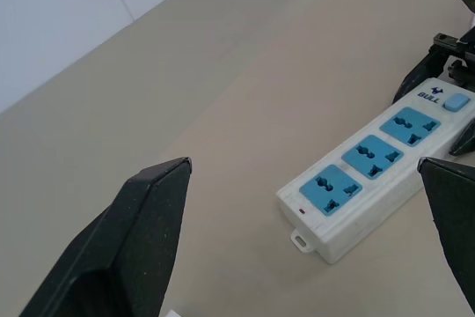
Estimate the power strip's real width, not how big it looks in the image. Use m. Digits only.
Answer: 0.062
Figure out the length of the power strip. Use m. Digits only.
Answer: 0.178
